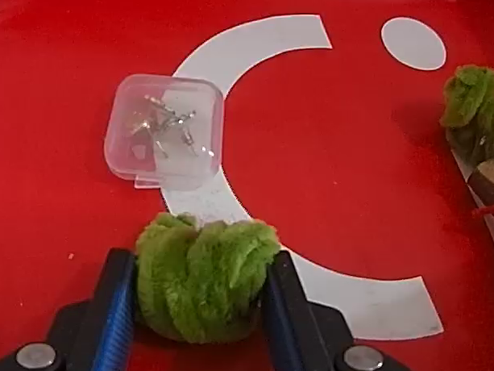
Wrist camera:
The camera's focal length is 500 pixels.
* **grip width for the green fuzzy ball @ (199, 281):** 2.8 centimeters
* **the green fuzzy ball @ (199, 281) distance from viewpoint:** 10.6 centimeters
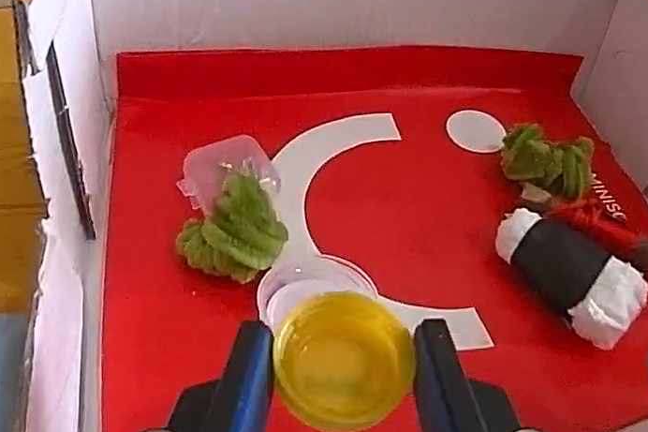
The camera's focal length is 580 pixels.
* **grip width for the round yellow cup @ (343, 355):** 3.0 centimeters
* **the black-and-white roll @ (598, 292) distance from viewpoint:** 19.5 centimeters
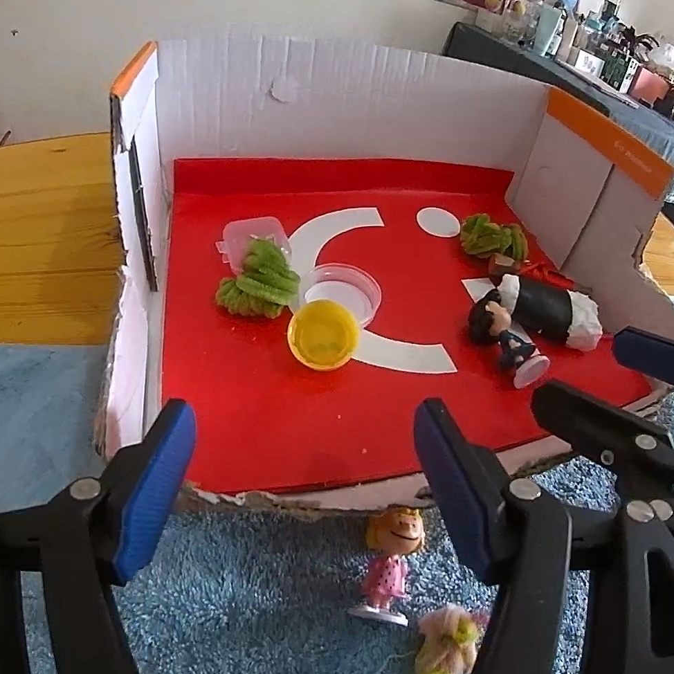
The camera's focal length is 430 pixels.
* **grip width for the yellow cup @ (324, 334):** 3.0 centimeters
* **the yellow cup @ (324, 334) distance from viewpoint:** 18.3 centimeters
